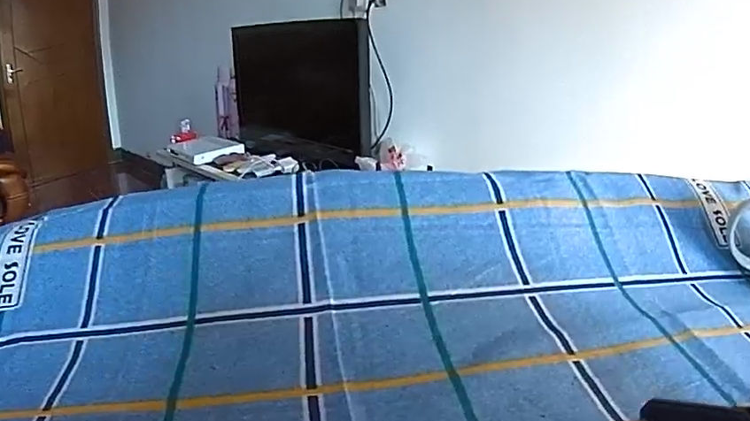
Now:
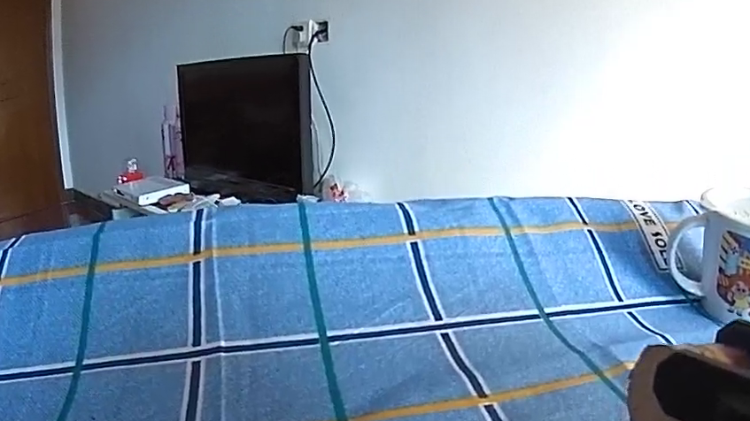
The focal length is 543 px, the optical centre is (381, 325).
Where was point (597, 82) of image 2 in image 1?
[653, 57]
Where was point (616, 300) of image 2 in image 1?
[681, 272]
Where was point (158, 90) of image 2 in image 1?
[210, 53]
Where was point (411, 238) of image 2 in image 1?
[499, 207]
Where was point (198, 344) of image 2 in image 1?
[309, 301]
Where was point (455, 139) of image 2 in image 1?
[513, 106]
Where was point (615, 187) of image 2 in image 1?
[670, 161]
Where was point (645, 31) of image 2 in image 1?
[701, 9]
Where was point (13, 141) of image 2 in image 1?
[61, 103]
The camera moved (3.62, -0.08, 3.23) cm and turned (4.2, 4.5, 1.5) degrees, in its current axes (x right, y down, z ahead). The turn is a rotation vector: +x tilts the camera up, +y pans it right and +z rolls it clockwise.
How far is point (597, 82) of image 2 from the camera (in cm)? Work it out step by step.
Match in image 1: (653, 57)
Lens distortion: too large to triangulate
Estimated depth: about 105.8 cm
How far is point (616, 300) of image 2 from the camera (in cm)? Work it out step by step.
Match in image 1: (681, 272)
Lens distortion: too large to triangulate
Estimated depth: about 39.6 cm
